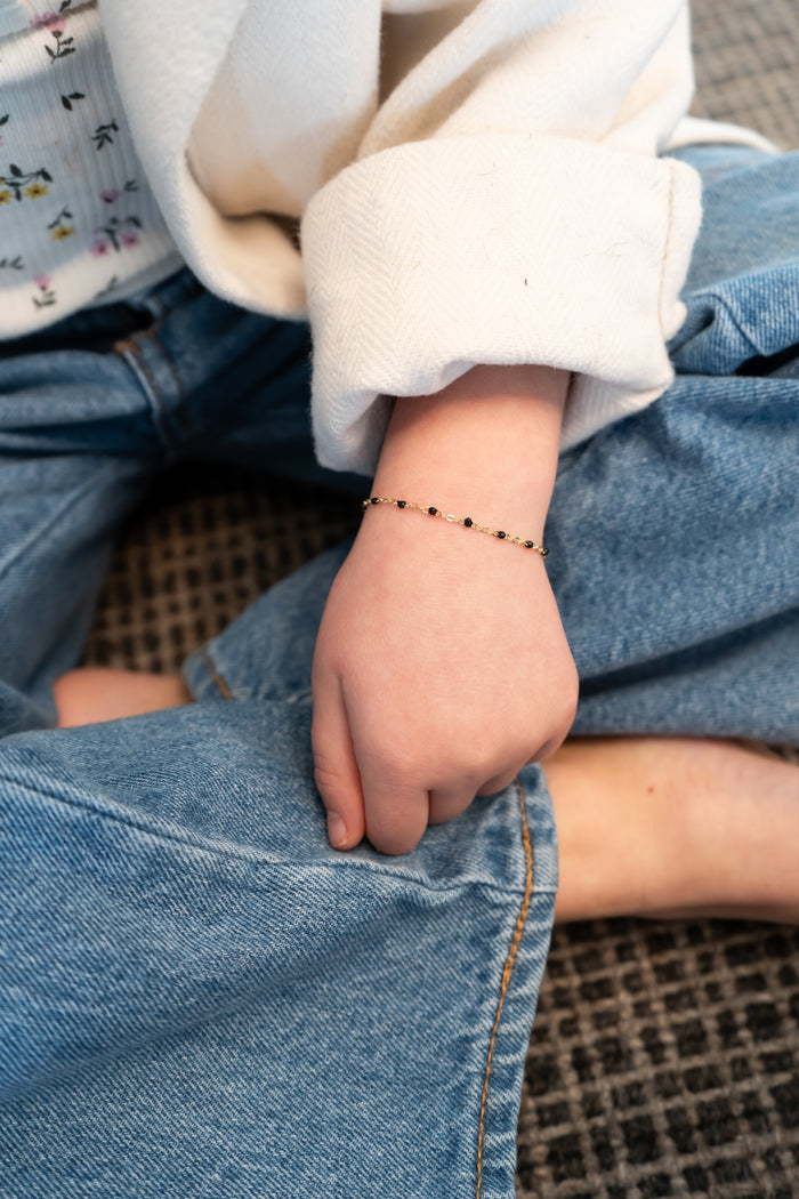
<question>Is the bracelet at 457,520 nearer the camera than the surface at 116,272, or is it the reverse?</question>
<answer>The bracelet at 457,520 is nearer the lens.</answer>
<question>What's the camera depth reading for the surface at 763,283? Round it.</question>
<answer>The surface at 763,283 sits about 39 centimetres away.</answer>
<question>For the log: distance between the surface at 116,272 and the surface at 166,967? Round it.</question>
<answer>Somewhere around 22 centimetres.</answer>
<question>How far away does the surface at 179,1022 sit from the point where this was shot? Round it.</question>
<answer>Maybe 34 centimetres.</answer>
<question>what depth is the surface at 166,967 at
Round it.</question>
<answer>33 centimetres or so.</answer>
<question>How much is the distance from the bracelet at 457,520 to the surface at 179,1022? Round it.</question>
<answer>Around 15 centimetres, point to point.</answer>
